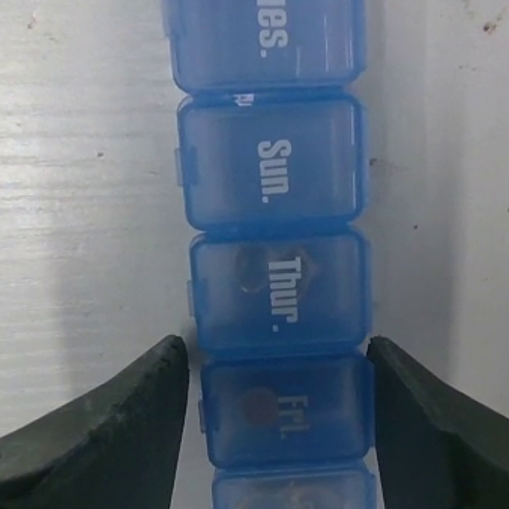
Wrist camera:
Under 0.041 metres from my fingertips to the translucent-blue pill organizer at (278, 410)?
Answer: Yes
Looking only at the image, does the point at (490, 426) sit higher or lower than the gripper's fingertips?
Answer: Lower
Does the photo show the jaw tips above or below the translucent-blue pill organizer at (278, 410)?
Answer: Above
